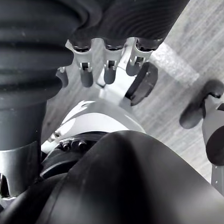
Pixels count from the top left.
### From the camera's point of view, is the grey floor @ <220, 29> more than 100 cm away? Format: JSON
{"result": false}

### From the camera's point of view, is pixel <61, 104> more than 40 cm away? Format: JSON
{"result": true}

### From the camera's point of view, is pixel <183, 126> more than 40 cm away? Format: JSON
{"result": true}

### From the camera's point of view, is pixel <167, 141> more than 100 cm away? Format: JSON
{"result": false}

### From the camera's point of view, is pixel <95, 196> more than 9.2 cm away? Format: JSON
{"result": false}

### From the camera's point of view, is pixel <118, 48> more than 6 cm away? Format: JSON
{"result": true}

